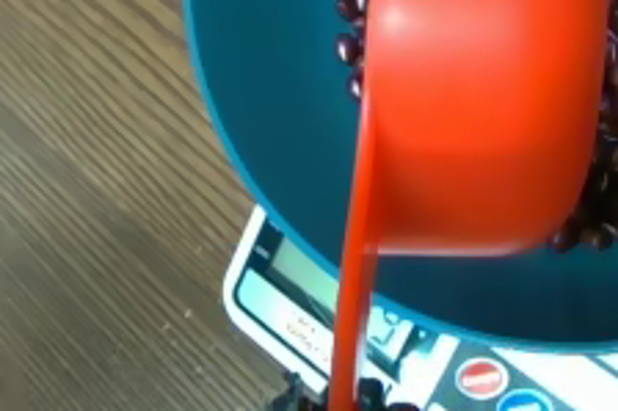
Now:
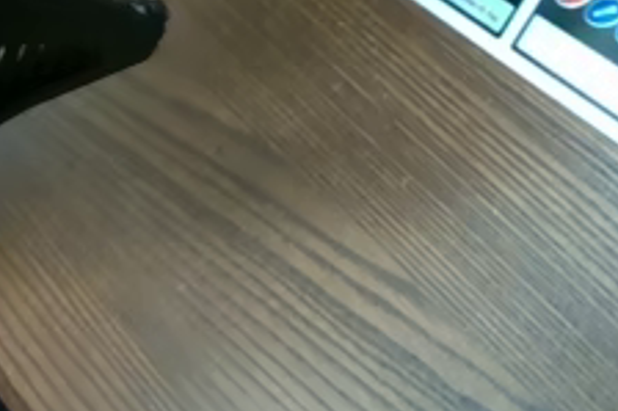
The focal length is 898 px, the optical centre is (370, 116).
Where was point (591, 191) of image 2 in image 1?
out of view
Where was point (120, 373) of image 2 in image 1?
out of view
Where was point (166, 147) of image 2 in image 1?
out of view
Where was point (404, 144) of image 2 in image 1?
out of view
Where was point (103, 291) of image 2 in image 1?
out of view
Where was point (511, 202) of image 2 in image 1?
out of view
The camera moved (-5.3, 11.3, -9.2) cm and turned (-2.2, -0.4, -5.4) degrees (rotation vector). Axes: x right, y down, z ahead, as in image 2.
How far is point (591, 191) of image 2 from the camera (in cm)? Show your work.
Match in image 1: out of view, so can't triangulate
Depth by eye ≈ 34.9 cm
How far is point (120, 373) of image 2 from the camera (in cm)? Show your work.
Match in image 1: out of view, so can't triangulate
Depth by eye ≈ 44.2 cm
